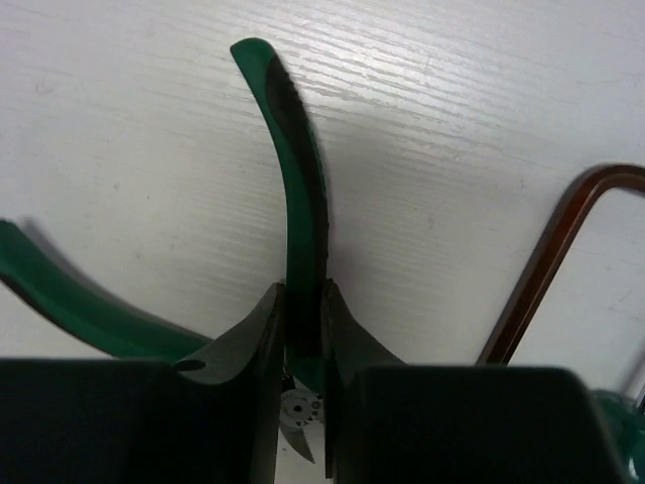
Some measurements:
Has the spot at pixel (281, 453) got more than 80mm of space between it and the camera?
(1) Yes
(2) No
1
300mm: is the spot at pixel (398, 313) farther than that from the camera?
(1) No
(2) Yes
1
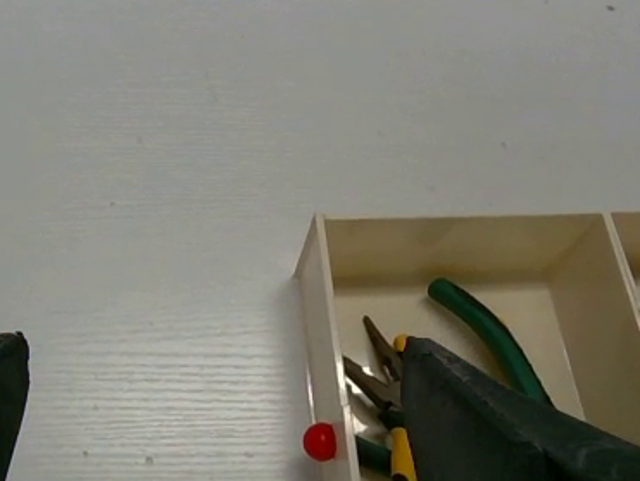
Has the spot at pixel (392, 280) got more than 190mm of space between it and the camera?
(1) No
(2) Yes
2
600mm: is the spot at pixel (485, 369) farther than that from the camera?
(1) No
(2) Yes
1
